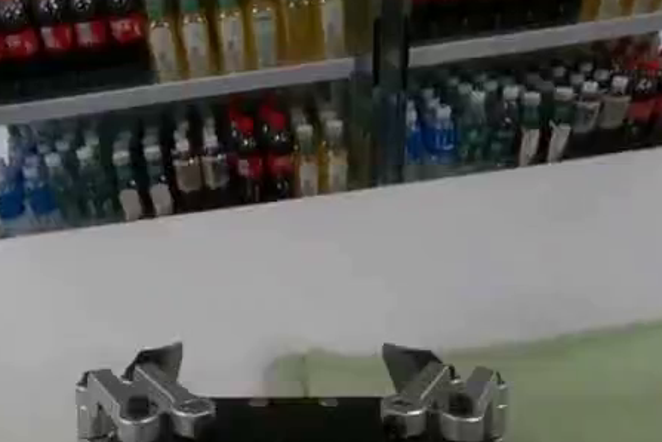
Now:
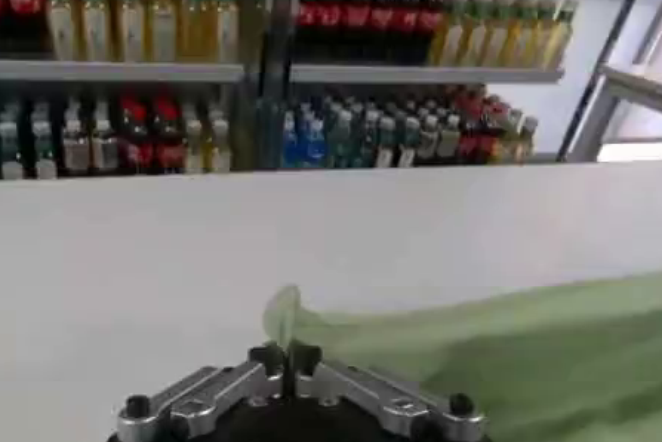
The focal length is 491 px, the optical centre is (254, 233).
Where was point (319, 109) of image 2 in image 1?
[444, 93]
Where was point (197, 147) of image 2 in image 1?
[310, 153]
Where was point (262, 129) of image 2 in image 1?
[381, 125]
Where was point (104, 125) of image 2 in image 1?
[212, 142]
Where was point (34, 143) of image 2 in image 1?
[147, 168]
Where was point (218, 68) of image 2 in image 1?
[325, 65]
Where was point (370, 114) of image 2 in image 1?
[509, 91]
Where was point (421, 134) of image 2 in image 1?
[576, 105]
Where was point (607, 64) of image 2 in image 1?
out of view
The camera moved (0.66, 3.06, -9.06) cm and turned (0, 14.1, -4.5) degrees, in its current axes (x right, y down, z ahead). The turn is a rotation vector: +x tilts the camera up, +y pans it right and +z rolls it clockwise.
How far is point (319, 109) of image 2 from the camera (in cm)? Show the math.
In image 1: (444, 93)
Lens distortion: small
Without the rotation = (444, 93) rotated by (0, -14.1, 4.5) degrees = (324, 112)
Shift in x = 324 - 319 = 5 px, too small to triangulate
Depth by eye ~ 142.3 cm
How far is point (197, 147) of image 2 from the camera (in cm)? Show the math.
In image 1: (310, 153)
Lens distortion: small
Without the rotation = (310, 153) rotated by (0, -14.1, 4.5) degrees = (195, 153)
Shift in y = 153 - 147 = 6 px, too small to triangulate
Depth by eye ~ 125.6 cm
